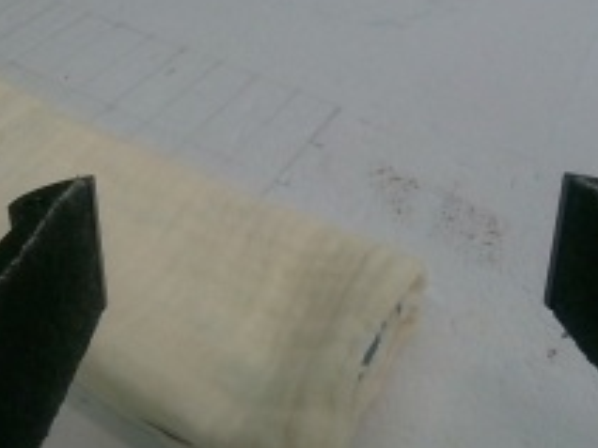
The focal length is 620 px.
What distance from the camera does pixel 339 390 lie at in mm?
134

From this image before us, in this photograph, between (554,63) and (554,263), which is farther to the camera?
(554,63)

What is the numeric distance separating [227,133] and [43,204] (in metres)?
0.148

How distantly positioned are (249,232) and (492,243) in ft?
0.258

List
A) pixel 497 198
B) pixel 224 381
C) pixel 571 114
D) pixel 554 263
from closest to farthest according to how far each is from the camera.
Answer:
pixel 554 263
pixel 224 381
pixel 497 198
pixel 571 114

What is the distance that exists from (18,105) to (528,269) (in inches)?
7.07

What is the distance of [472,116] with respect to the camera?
0.240 metres

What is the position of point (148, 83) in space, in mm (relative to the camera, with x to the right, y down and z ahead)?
(-63, -59, 249)

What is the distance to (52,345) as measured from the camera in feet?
0.267

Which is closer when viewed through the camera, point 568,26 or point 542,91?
point 542,91

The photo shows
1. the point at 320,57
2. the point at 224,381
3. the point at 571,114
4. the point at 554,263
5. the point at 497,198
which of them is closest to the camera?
the point at 554,263

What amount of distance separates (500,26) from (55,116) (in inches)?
7.92

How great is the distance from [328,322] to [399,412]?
33 mm

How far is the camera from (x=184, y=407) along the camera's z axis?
0.138 meters

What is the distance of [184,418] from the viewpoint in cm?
13.7

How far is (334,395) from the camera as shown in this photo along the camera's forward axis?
0.133 meters

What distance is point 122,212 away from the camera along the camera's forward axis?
7.12 inches

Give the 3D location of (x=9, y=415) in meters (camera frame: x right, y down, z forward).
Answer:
(-0.033, 0.022, 0.070)

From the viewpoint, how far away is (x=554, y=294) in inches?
4.13

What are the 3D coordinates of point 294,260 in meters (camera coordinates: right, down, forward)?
(-0.001, 0.010, 0.168)

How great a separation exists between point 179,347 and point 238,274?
2.7 cm

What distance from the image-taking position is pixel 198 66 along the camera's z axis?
0.846 ft

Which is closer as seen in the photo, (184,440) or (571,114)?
(184,440)
